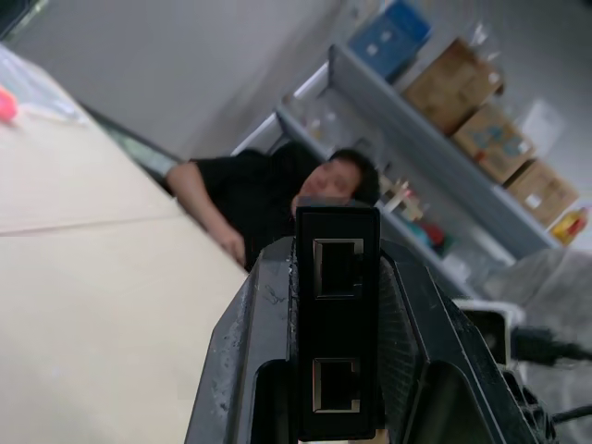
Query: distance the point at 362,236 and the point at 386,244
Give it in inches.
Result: Around 0.4 inches
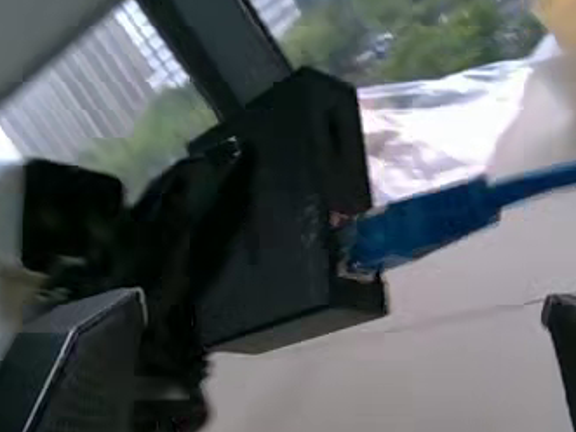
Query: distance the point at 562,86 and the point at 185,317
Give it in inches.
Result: Around 16.1 inches
